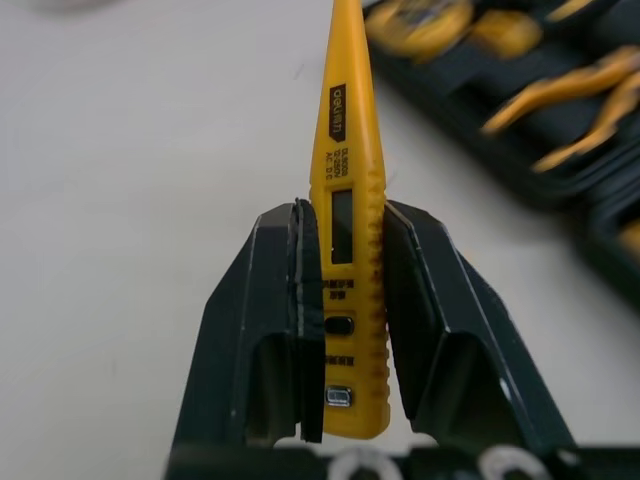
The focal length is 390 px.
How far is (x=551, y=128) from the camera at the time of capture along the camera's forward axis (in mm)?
205

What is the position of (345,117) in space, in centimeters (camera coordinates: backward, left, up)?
(-9.3, -0.6, 2.9)

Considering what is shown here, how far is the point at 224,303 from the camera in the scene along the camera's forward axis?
6.2cm

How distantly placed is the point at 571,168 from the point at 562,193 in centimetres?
1.7

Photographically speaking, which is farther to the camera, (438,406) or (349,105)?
(349,105)

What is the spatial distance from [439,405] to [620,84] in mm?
236

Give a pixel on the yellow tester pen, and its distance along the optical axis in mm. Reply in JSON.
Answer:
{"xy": [345, 251], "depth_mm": 85}

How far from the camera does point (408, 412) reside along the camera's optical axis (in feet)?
0.23

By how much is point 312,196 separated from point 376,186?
0.02 meters

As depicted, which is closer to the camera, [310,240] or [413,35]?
[310,240]

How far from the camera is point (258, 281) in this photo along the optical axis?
0.06 meters

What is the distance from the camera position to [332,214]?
3.47 inches

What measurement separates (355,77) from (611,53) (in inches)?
8.69

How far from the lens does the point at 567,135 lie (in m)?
0.20

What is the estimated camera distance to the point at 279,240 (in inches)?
2.76

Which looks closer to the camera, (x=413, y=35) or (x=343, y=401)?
(x=343, y=401)

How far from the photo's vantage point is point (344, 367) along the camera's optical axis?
0.08 m

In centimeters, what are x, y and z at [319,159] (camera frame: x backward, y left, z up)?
(-9.4, 0.0, 1.9)
